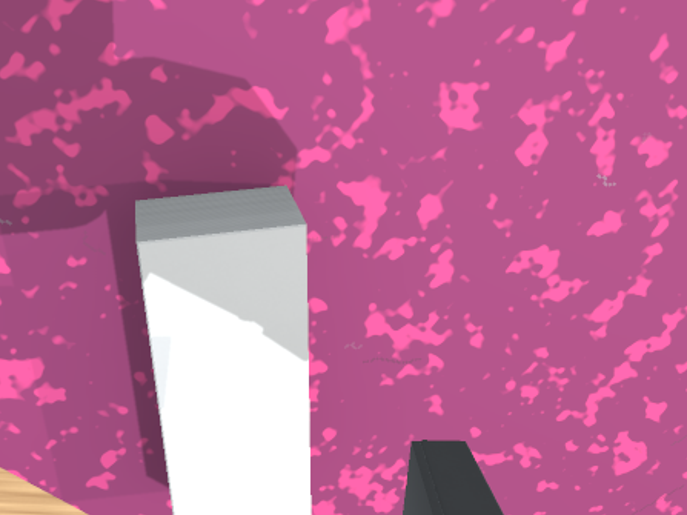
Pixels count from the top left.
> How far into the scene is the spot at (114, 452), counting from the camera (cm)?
19.8 cm.
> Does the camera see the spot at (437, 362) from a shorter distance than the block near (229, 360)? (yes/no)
No.
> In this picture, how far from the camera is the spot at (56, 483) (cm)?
19.7 cm.
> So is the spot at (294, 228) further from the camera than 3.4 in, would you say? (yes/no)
Yes.
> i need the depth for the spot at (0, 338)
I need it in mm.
174 mm.
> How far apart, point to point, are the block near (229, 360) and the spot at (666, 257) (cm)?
12.2 cm.
